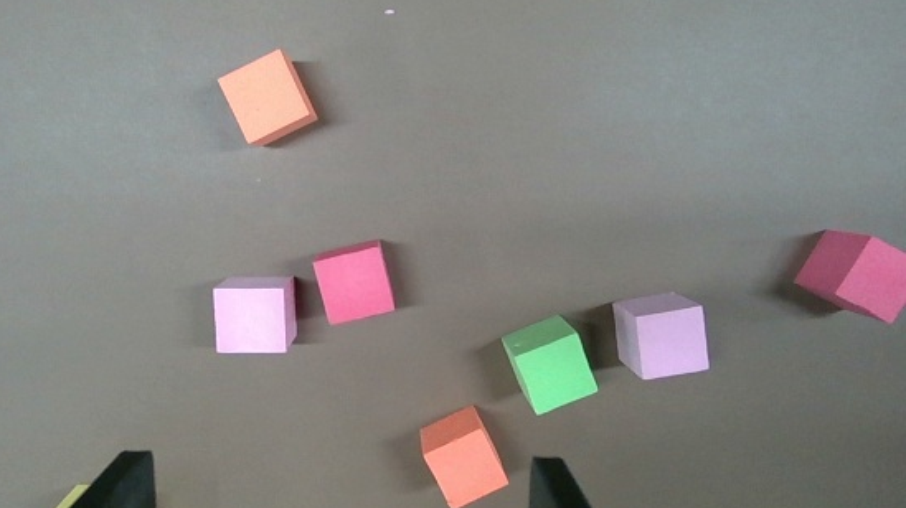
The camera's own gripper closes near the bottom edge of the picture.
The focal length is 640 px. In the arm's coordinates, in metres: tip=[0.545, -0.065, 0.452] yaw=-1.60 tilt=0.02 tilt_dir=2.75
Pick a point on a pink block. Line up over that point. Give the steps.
Pink block: pixel (353, 277)
Going straight down, the gripper lands at: (374, 271)
Gap right in the image ~ -0.019 m
Gap up in the image ~ -0.005 m
Image right, in the arm's axes = (cos(yaw), sin(yaw)) = (cos(-1.60), sin(-1.60)) = (-0.029, -1.000)
Image up, in the arm's axes = (-sin(yaw), cos(yaw)) = (1.000, -0.029)
Move = gap right * image right + gap up * image up = -0.019 * (-0.029, -1.000) + (-0.005) * (1.000, -0.029) = (-0.004, 0.019) m
New position = tip + move = (0.545, -0.065) + (-0.004, 0.019) = (0.541, -0.046) m
Distance to move = sqrt((-0.004)**2 + 0.019**2) = 0.019 m
Lined up already (within 0.02 m)? 0.019 < 0.02, so yes
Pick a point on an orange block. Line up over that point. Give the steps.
Orange block: pixel (269, 101)
Going straight down, the gripper lands at: (374, 271)
Gap right in the image ~ -0.085 m
Gap up in the image ~ 0.148 m
Image right, in the arm's axes = (cos(yaw), sin(yaw)) = (cos(-1.60), sin(-1.60)) = (-0.029, -1.000)
Image up, in the arm's axes = (-sin(yaw), cos(yaw)) = (1.000, -0.029)
Move = gap right * image right + gap up * image up = -0.085 * (-0.029, -1.000) + 0.148 * (1.000, -0.029) = (0.150, 0.081) m
New position = tip + move = (0.545, -0.065) + (0.150, 0.081) = (0.695, 0.016) m
Distance to move = sqrt(0.150**2 + 0.081**2) = 0.170 m
Lined up already (within 0.02 m)? 0.170 >= 0.02, so no
